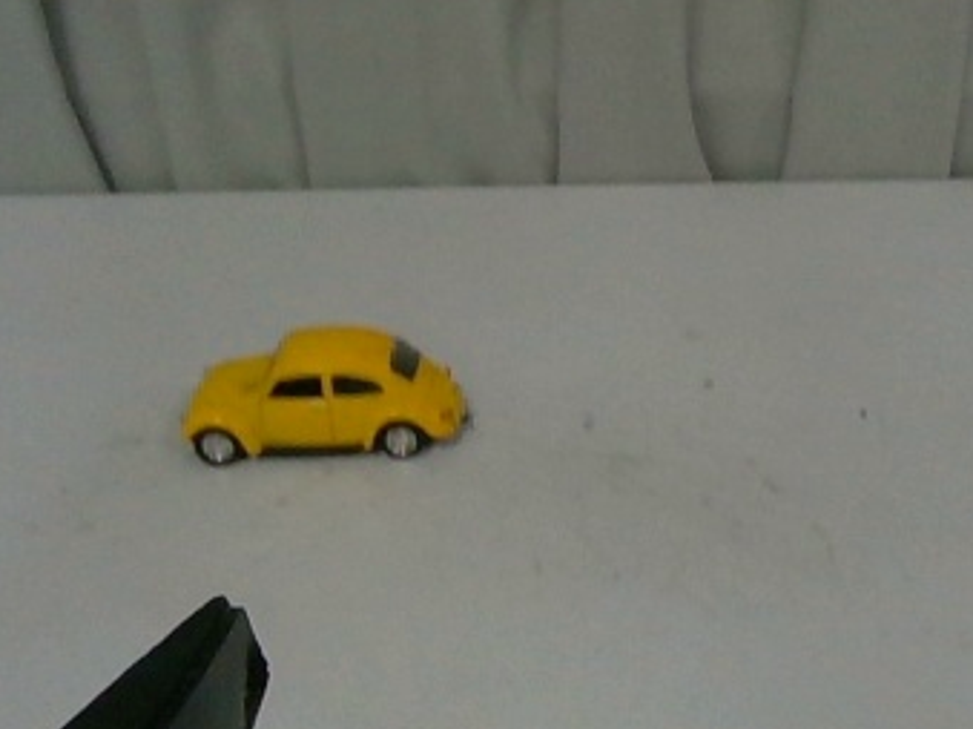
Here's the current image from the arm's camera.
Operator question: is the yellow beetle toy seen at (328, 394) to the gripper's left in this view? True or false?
true

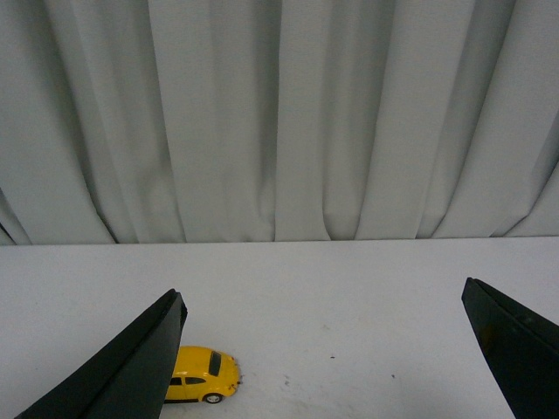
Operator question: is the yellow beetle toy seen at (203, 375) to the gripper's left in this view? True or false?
true

